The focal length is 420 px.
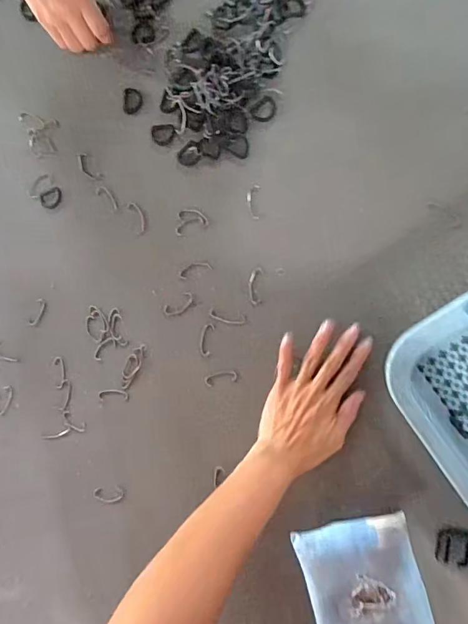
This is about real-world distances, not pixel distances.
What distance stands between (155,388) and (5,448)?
0.203 meters

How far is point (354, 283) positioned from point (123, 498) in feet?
1.184

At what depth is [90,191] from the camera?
19.64 inches

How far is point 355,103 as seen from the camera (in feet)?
1.473

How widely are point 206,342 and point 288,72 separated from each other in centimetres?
31.2

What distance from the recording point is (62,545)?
48.9 centimetres

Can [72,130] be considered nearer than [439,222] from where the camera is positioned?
No

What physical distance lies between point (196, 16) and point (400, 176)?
0.300 m

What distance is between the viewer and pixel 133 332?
484 mm

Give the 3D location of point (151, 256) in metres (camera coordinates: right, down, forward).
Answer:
(-0.096, -0.064, 0.485)

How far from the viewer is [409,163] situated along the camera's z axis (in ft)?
1.456

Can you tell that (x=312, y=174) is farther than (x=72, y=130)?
No

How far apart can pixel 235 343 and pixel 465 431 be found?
0.253 meters

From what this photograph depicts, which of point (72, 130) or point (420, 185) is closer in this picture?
point (420, 185)

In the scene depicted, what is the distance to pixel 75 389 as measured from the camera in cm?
49.7

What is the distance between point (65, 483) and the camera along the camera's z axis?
49.0 centimetres

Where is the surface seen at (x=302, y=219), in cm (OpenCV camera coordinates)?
(7.5, -10.1, 45.4)

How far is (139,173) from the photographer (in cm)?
49.0

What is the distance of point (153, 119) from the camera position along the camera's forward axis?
0.487 m

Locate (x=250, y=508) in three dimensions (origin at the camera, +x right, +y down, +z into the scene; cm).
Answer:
(1.5, 17.4, 37.0)

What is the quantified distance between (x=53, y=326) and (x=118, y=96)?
285 mm
